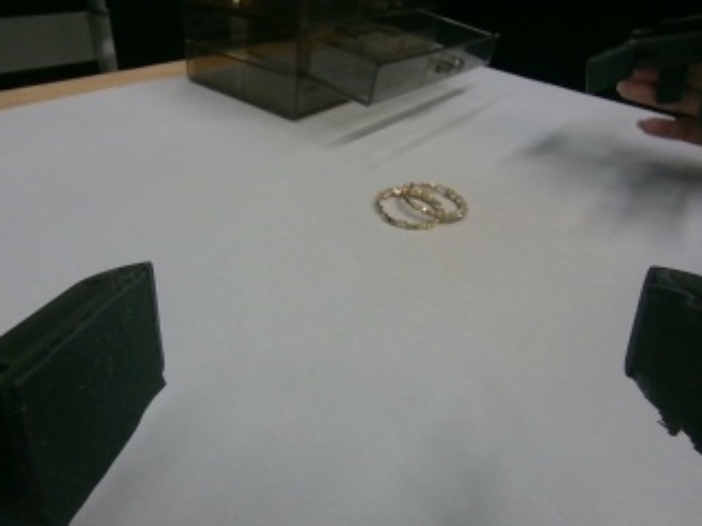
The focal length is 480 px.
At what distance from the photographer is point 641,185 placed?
0.371 metres

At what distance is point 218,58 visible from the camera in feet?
1.329

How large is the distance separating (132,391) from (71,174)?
10.32 inches

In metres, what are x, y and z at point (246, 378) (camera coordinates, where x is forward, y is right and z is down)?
(0.182, -0.040, 0.044)

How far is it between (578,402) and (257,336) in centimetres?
13.3

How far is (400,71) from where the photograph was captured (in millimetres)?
360

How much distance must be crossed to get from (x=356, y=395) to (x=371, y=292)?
0.062 m

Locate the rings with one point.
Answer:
(422, 204)

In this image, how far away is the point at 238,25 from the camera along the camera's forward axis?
1.242ft

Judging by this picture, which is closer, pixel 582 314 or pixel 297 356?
pixel 297 356

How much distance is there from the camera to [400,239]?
0.271 m

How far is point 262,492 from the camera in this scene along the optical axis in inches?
5.79

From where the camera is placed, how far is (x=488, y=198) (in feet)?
1.065

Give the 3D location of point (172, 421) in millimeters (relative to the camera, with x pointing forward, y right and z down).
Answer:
(163, -62, 55)

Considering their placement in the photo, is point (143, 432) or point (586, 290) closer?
point (143, 432)

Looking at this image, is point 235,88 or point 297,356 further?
point 235,88

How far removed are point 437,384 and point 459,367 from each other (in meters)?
0.014

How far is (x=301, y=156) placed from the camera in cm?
34.4
